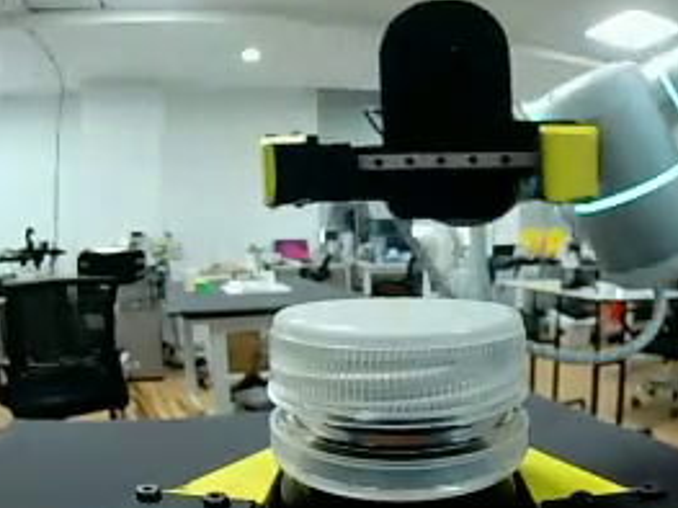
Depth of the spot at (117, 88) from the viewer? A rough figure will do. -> The depth is 365 cm.
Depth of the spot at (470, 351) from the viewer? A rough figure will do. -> The depth is 8 cm.
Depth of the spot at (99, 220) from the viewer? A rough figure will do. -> The depth is 363 cm.
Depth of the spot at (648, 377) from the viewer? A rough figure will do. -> The depth is 333 cm.
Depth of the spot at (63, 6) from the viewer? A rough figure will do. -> The depth is 251 cm.
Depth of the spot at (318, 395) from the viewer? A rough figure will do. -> The depth is 8 cm.
